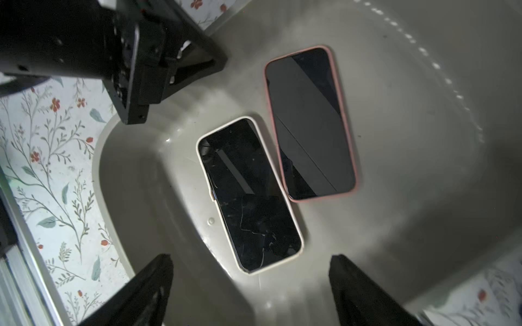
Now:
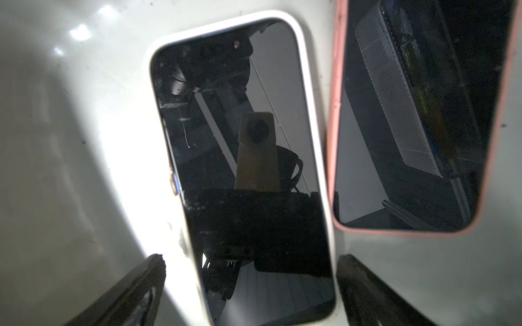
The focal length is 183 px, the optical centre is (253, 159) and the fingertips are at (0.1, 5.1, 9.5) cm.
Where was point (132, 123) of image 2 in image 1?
[192, 173]
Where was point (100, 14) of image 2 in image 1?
[175, 131]
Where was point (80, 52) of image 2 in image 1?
[168, 147]
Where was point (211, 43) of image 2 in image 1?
[220, 133]
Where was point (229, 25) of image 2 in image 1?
[226, 125]
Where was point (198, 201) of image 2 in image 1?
[224, 200]
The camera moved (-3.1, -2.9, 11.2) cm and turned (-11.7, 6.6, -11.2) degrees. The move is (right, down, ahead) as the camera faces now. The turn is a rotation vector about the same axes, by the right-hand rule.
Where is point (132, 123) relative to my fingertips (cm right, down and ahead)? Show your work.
Match in image 1: (192, 173)
Lens distortion: small
Without the rotation = (192, 173) rotated by (11.7, -6.6, 11.2) degrees = (169, 120)
Disparity in x = 169 - 132 = 37 px
Pixels from centre = 169 - 253 = -84 px
Depth = (focal length * move right - pixels from centre * move ahead) / disparity = (183 * (-3.1) - (-84) * 11.2) / 37 = (-567.3 - (-940.8)) / 37 = 373.5 / 37 = 10.1 cm
Right of the camera = (x - centre x) * depth / focal length = (132 - 253) * 10.1 / 183 = -6.7 cm
Down from the camera = (y - centre y) * depth / focal length = (123 - 159) * 10.1 / 183 = -2.0 cm
From the fingertips = (right, down, depth) - fingertips = (-6.7, -2.0, 10.1) - (0.1, 5.1, 9.5) = (-6.8, -7.1, 0.6) cm
If I closed now, would that point be between the fingertips? no
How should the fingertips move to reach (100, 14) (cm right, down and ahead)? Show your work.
Match in image 1: (175, 131)
Lens distortion: small, but non-square pixels can throw off triangulation
Depth ~ 9.6 cm
Right of the camera ~ -8.0 cm
Down from the camera ~ -7.2 cm
From the fingertips = (right, down, depth) - fingertips = (-8.0, -7.2, 9.6) - (0.1, 5.1, 9.5) = (-8.1, -12.3, 0.1) cm
If I closed now, would that point be between the fingertips? no
